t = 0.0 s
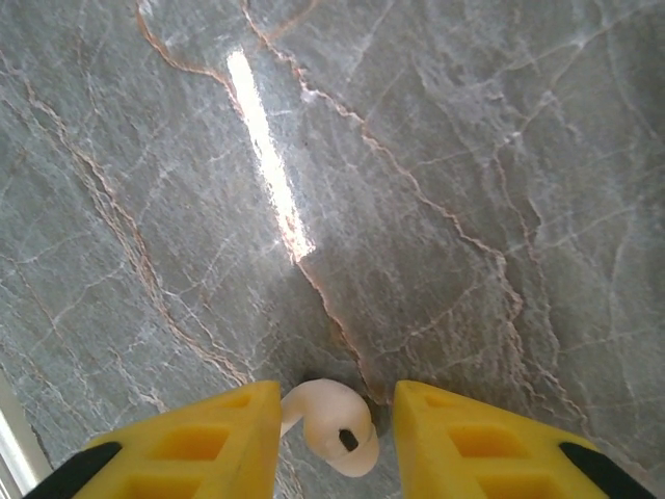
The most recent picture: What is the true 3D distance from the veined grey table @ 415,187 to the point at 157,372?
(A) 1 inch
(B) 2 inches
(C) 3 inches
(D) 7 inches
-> (C)
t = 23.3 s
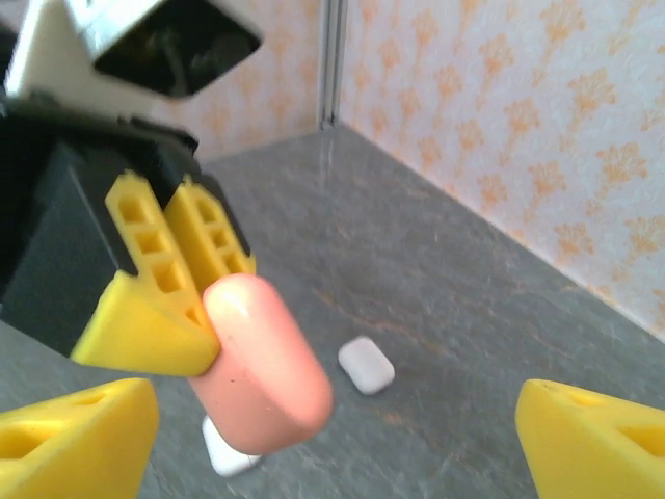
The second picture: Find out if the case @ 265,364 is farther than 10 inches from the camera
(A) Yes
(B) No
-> (B)
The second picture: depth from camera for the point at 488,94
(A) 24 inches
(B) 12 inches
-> (A)
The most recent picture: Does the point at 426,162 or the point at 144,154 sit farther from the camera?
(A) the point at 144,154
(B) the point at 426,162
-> (B)
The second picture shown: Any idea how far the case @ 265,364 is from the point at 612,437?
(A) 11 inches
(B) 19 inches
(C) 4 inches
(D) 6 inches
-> (C)
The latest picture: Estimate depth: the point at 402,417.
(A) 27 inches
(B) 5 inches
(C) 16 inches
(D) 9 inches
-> (C)
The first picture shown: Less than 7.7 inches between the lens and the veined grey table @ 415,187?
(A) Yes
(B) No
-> (A)
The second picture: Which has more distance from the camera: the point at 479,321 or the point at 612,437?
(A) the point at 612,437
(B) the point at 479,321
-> (B)
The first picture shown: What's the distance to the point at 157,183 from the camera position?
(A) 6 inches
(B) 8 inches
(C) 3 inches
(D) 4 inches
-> (D)
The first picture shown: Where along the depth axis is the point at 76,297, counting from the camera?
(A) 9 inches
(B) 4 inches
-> (B)
